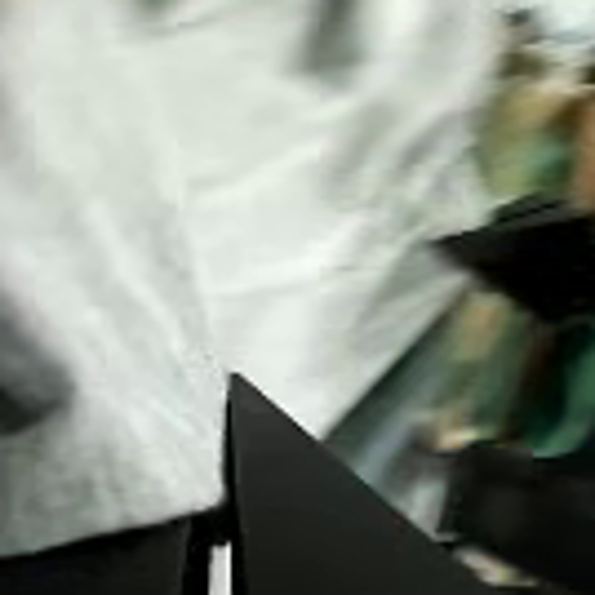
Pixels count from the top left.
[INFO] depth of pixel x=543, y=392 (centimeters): 98.8
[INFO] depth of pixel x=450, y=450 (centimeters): 110.6
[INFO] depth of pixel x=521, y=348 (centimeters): 98.7
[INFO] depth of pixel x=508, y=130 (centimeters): 91.4
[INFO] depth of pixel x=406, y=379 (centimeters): 83.6
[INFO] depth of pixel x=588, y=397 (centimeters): 99.9
